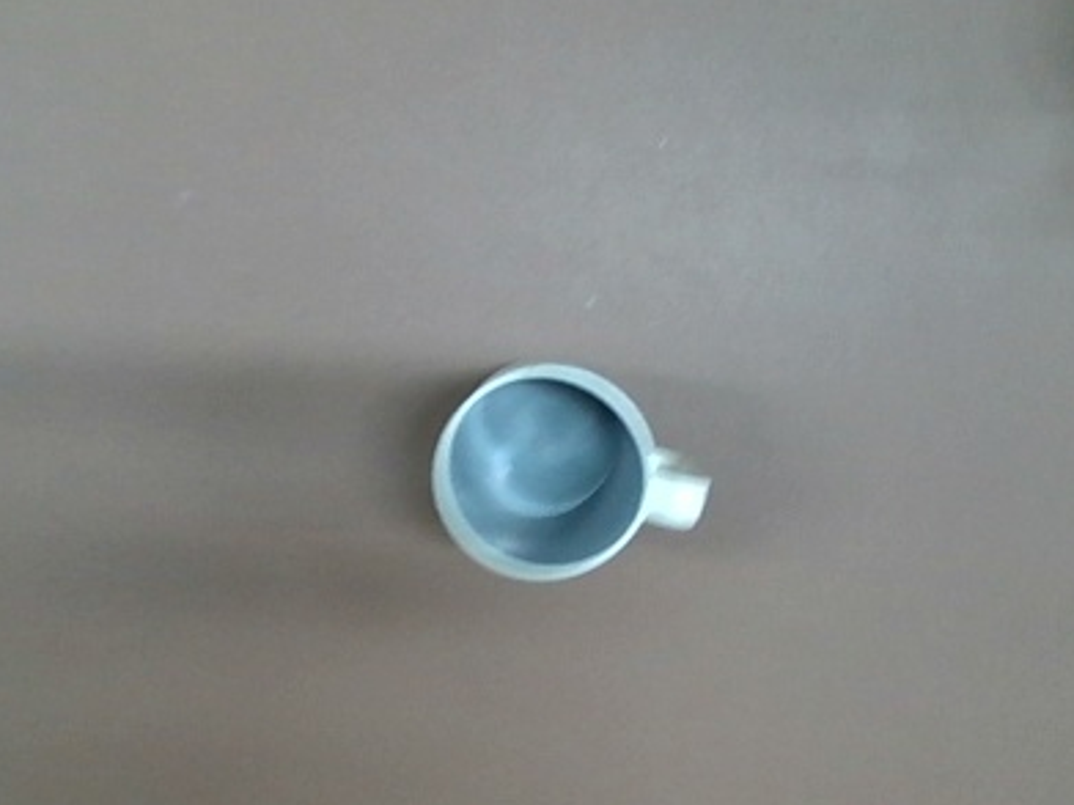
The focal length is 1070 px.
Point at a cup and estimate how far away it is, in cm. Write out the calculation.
Location: (553, 471)
Endpoints: (470, 394), (618, 549)
Apparent size = sqrt((618 - 470)^2 + (549 - 394)^2) = 214 px
Physical size: about 9.6 cm
Depth = focal length * physical size / apparent size = 1070 * 9.6 / 214 = 48.0 cm
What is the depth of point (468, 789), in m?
0.526
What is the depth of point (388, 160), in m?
0.477
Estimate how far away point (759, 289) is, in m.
0.483
